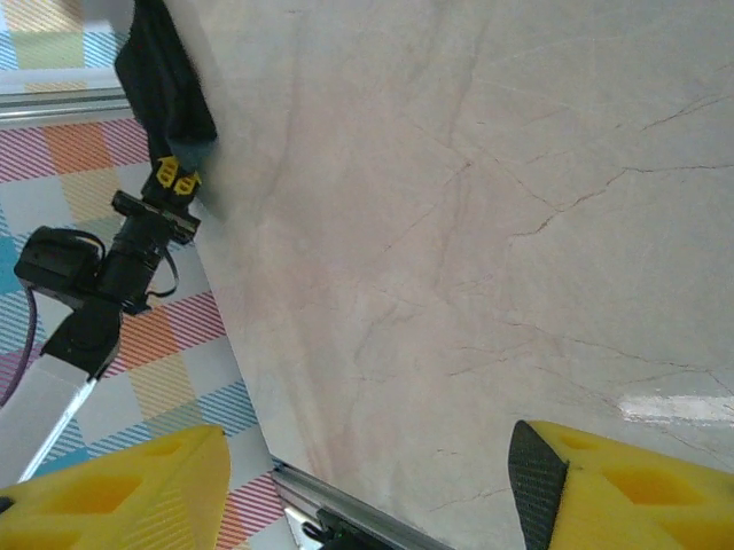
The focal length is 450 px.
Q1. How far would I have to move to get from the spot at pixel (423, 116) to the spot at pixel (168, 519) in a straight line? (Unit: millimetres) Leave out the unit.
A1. 241

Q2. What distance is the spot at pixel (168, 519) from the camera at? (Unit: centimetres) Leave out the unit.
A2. 7

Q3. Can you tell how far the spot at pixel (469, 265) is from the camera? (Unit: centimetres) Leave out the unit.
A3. 26

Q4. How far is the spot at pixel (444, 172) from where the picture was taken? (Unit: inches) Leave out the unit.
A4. 10

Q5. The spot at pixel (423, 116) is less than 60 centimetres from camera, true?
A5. yes

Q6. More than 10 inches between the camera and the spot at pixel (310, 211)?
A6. yes

